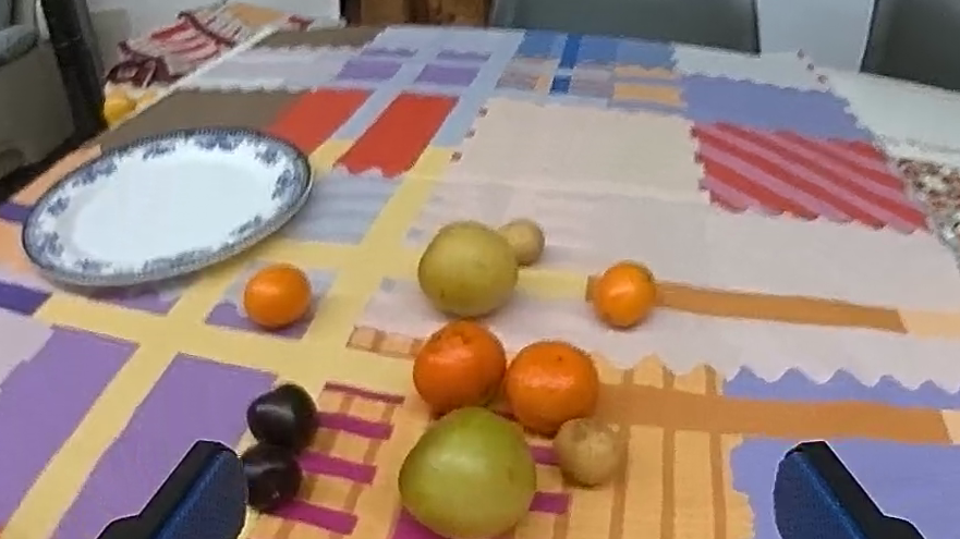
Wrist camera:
> how wide would u say the small yellow fruit at pixel (587,451) is
Give it in cm. No need to be exact.
3 cm
> Which has the larger distance to the camera, the small yellow fruit at pixel (587,451) or the plate at pixel (170,205)?
The plate
